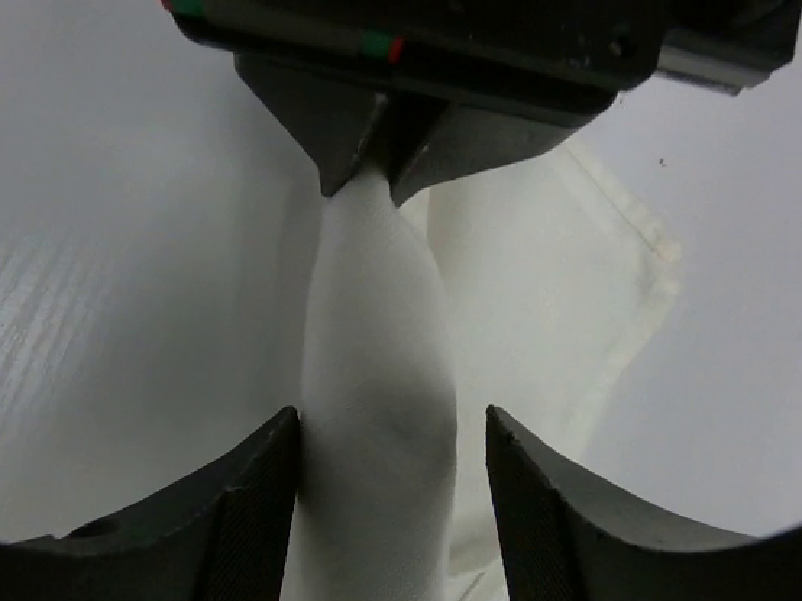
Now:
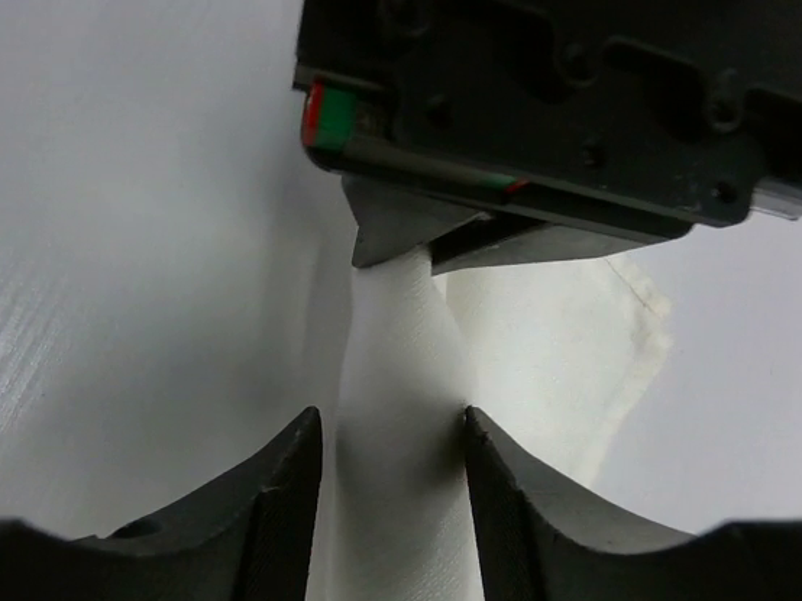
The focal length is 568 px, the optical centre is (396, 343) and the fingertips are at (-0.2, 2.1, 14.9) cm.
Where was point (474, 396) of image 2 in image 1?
[455, 359]
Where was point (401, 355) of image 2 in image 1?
[370, 306]
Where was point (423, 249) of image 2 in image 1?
[373, 165]
